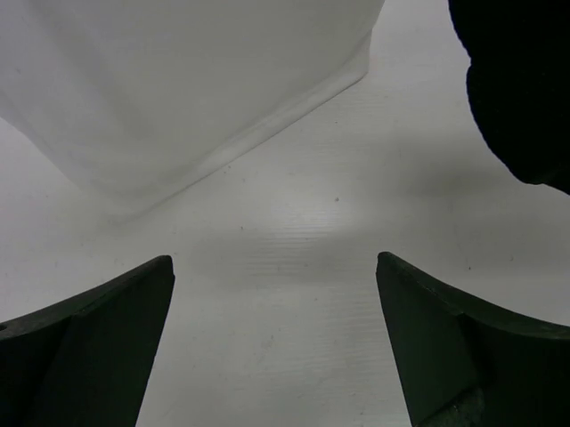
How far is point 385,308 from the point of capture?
0.445 feet

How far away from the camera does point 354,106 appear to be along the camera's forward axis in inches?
13.26

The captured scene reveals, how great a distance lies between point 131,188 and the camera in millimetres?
252

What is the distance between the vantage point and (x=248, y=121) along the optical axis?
29.8cm

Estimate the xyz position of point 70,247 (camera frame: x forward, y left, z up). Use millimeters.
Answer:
(301, 186, -27)

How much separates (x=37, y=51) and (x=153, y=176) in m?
0.137

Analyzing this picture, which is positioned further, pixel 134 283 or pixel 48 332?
pixel 134 283

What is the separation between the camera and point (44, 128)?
163mm

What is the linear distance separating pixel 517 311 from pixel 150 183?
0.306 metres

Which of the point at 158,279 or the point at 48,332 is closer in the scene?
the point at 48,332

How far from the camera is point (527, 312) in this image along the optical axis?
28.0cm

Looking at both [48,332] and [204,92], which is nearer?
[48,332]

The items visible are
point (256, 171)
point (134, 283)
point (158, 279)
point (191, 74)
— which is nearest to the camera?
point (134, 283)

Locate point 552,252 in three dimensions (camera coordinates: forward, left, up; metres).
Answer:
(0.294, -0.224, -0.031)

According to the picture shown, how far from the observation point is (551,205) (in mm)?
305

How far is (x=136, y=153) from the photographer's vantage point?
0.728ft

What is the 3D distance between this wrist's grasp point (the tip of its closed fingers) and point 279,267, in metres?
0.146

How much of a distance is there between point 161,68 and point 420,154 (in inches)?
9.33

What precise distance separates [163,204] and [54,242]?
9.9 centimetres

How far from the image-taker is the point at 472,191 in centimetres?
31.0

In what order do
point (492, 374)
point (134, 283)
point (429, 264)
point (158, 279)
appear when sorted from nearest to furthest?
point (492, 374) → point (134, 283) → point (158, 279) → point (429, 264)

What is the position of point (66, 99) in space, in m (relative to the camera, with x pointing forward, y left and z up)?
(0.151, 0.096, 0.051)

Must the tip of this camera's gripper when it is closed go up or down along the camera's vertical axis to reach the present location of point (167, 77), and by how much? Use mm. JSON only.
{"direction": "up", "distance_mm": 91}

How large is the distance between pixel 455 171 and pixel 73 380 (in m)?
0.320

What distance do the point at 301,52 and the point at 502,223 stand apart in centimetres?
22.1

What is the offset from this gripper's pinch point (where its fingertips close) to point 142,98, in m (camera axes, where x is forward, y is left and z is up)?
(0.034, 0.071, 0.081)

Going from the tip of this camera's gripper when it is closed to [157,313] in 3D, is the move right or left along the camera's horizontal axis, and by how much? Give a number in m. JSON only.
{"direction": "left", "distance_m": 0.043}
